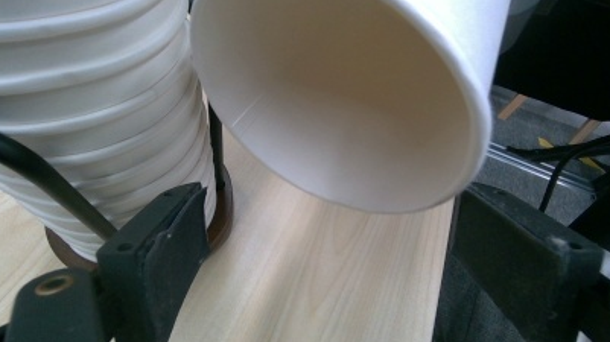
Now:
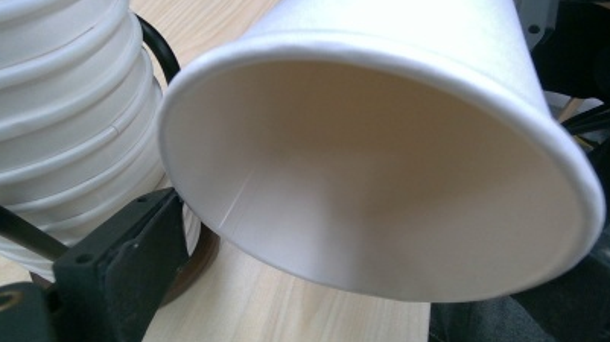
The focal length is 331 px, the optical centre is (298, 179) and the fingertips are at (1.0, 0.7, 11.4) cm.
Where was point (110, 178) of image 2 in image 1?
[143, 142]
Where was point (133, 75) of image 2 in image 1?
[177, 39]
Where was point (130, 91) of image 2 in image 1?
[172, 56]
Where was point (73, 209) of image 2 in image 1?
[105, 168]
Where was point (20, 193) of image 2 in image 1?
[59, 146]
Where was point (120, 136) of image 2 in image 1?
[159, 99]
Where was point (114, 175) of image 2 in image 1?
[148, 139]
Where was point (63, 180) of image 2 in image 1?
[100, 137]
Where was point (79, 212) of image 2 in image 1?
[110, 172]
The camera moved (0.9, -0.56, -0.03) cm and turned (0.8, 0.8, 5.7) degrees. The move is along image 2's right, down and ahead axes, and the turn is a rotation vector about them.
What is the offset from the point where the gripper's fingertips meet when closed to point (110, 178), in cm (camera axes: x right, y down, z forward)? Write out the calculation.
Same point in image 1: (143, 142)
Lens distortion: small
Corrected for the turn = (143, 142) rotated by (-0.8, -0.8, -5.7) degrees = (135, 162)
Parallax in x = 135 − 110 = 25 px
Pixels from centre = 135 − 298 = -163 px
Depth = (focal length × move right − pixels from centre × move ahead) ÷ parallax = (331 × 0.9 − (-163) × (-0.03)) ÷ 25 = (297.9 − 4.89) ÷ 25 = 293.01 ÷ 25 = 11.7 cm
Right of the camera = (x − centre x) × depth ÷ focal length = (110 − 298) × 11.7 ÷ 331 = -6.6 cm
Down from the camera = (y − centre y) × depth ÷ focal length = (178 − 179) × 11.7 ÷ 331 = 0.0 cm
Offset = (right, down, depth) − fingertips = (-6.6, 0.0, 11.7) − (1.0, 0.7, 11.4) = (-7.6, -0.7, 0.3) cm
Between the fingers? no
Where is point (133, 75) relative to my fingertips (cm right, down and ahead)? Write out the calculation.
Same point in image 1: (177, 39)
Lens distortion: small
Corrected for the turn = (177, 39) rotated by (-0.8, -0.8, -5.7) degrees = (159, 57)
Parallax in x = 159 − 133 = 26 px
Pixels from centre = 159 − 298 = -139 px
Depth = (focal length × move right − pixels from centre × move ahead) ÷ parallax = (331 × 0.9 − (-139) × (-0.03)) ÷ 26 = (297.9 − 4.17) ÷ 26 = 293.73 ÷ 26 = 11.3 cm
Right of the camera = (x − centre x) × depth ÷ focal length = (133 − 298) × 11.3 ÷ 331 = -5.6 cm
Down from the camera = (y − centre y) × depth ÷ focal length = (75 − 179) × 11.3 ÷ 331 = -3.6 cm
Offset = (right, down, depth) − fingertips = (-5.6, -3.6, 11.3) − (1.0, 0.7, 11.4) = (-6.6, -4.3, -0.1) cm
Between the fingers? no
